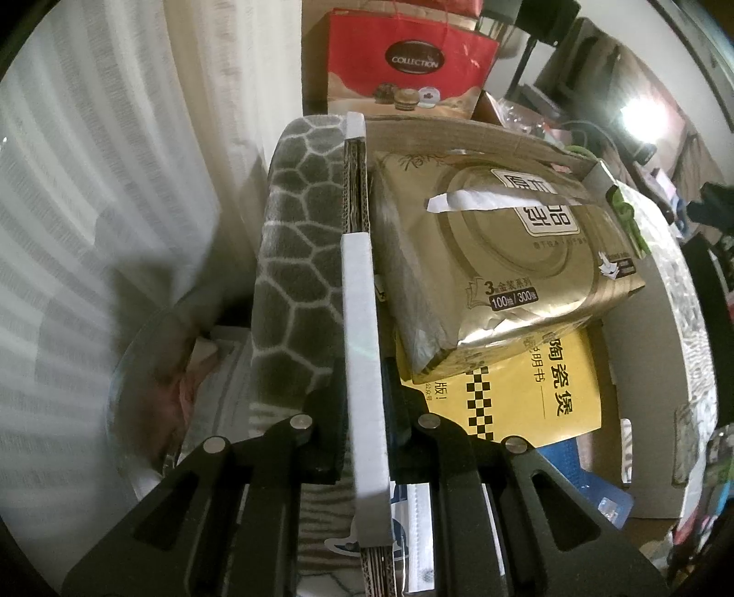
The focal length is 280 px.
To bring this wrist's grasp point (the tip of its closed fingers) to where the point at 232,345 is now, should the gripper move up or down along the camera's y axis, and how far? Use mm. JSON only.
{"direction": "down", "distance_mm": 46}

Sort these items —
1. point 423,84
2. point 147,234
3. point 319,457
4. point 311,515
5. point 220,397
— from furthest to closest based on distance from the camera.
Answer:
point 423,84, point 220,397, point 147,234, point 311,515, point 319,457

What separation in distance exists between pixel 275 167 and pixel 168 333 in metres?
0.287

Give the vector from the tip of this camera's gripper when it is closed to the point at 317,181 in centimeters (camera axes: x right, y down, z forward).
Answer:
(-3.0, -11.0, 4.4)

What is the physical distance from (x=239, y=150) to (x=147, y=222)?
0.117 m

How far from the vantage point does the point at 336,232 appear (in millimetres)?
159

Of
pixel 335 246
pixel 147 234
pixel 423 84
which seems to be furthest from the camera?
pixel 423 84

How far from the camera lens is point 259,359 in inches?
5.26

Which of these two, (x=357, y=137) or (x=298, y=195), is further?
(x=298, y=195)

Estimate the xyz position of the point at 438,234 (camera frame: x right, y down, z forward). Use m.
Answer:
(0.028, -0.023, 0.101)

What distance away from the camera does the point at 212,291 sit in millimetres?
380

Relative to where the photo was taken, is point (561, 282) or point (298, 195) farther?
point (298, 195)

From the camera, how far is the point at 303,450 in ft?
0.225

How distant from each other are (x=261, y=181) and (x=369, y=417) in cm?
27.3

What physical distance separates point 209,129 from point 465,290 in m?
0.250

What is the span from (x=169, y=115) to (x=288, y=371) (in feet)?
0.739

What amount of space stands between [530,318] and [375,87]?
0.543 metres

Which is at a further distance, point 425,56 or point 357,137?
point 425,56

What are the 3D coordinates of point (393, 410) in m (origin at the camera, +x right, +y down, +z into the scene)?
(0.009, 0.034, 0.079)

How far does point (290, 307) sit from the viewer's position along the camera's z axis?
0.143 m

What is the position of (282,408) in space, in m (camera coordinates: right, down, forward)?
(-0.039, 0.053, 0.122)

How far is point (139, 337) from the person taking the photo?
0.850 ft

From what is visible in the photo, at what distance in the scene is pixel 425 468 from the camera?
6.3cm

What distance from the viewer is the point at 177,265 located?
286mm

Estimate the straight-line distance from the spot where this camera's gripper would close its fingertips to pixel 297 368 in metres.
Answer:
0.032

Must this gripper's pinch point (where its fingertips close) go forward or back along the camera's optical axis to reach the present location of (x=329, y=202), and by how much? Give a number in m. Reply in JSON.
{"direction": "forward", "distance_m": 0.037}

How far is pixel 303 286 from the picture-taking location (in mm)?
147
